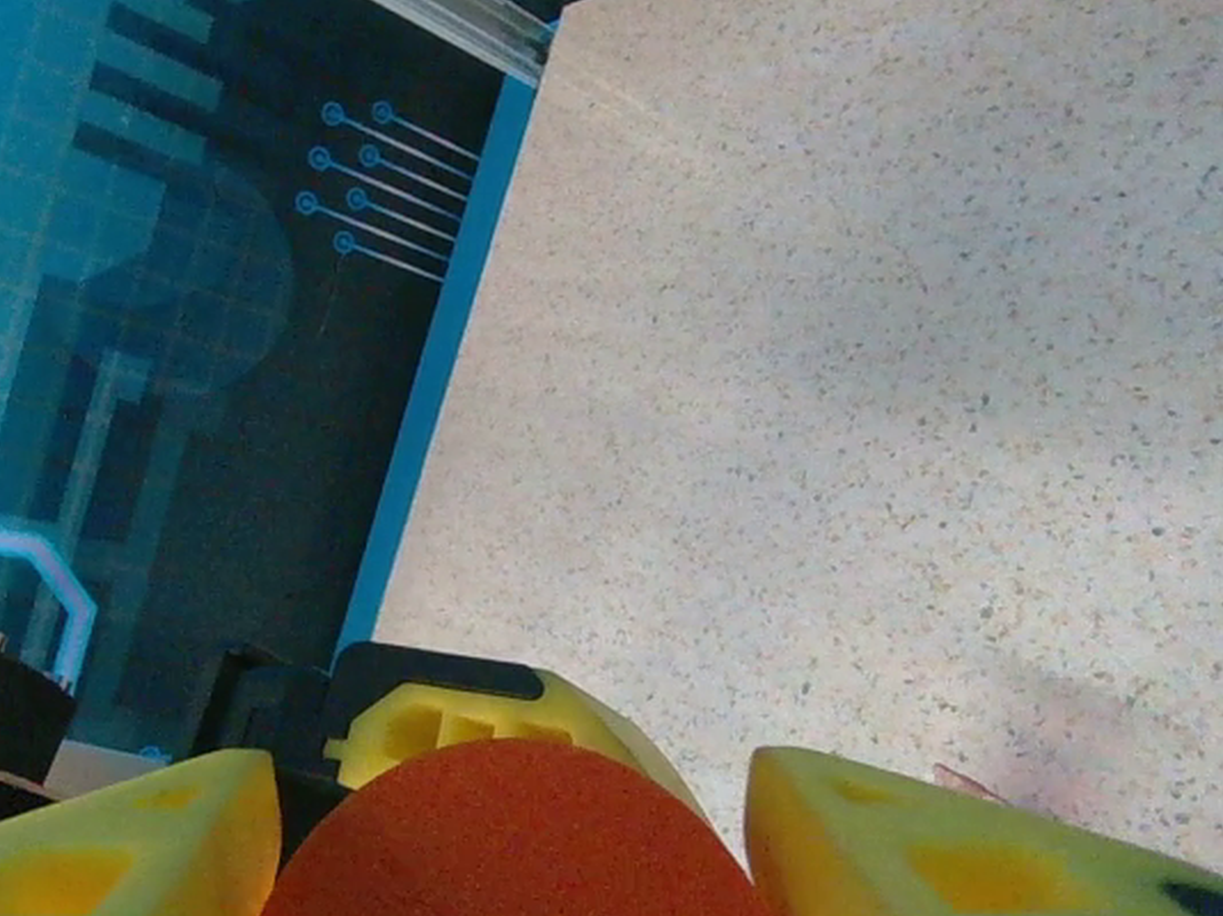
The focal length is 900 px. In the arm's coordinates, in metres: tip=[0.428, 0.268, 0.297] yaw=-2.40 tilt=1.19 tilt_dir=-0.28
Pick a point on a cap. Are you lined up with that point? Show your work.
Cap: pixel (507, 875)
Spot straight below the gripper: (511, 793)
Error right in the image: about 0.013 m
Error up in the image: about -0.008 m
Image right, in the arm's axes = (cos(yaw), sin(yaw)) = (cos(-2.40), sin(-2.40)) = (-0.737, -0.675)
Image up, in the arm's axes = (-sin(yaw), cos(yaw)) = (0.675, -0.737)
Move = error right * image right + error up * image up = 0.013 * (-0.737, -0.675) + (-0.008) * (0.675, -0.737) = (-0.015, -0.003) m
New position = tip + move = (0.428, 0.268) + (-0.015, -0.003) = (0.413, 0.265) m
Length of the move = sqrt((-0.015)^2 + (-0.003)^2) = 0.015 m
Lined up (within 0.02 m)? 0.015 < 0.02, so yes
